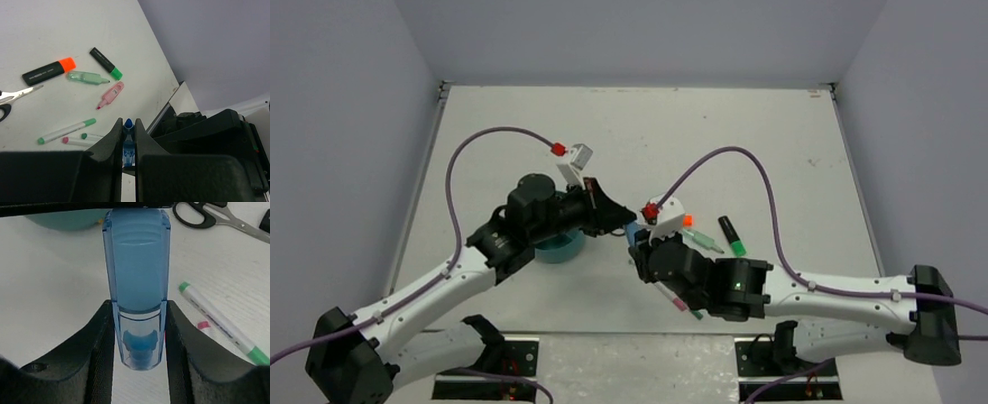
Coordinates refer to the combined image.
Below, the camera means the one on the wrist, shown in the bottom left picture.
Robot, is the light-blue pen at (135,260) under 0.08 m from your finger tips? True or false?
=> True
